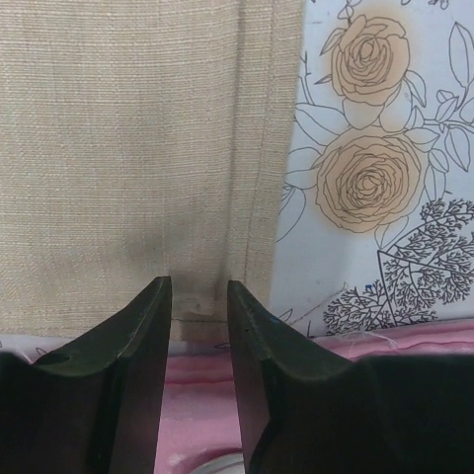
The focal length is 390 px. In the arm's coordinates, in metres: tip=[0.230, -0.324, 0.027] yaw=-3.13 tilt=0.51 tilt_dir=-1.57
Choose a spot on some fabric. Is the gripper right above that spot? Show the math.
Fabric: pixel (92, 147)
Spot straight below the gripper: (198, 278)
Offset right in the picture ≈ -0.037 m
Offset up in the picture ≈ 0.052 m
Picture right, in the arm's axes = (cos(yaw), sin(yaw)) = (cos(-3.13), sin(-3.13)) = (-1.000, -0.012)
Picture up, in the arm's axes = (-sin(yaw), cos(yaw)) = (0.012, -1.000)
Move = offset right * picture right + offset up * picture up = -0.037 * (-1.000, -0.012) + 0.052 * (0.012, -1.000) = (0.038, -0.052) m
Goal = tip + move = (0.230, -0.324) + (0.038, -0.052) = (0.268, -0.376) m
Length of the move = sqrt(0.038^2 + (-0.052)^2) = 0.064 m
Lined up (within 0.02 m)? 0.064 >= 0.02, so no
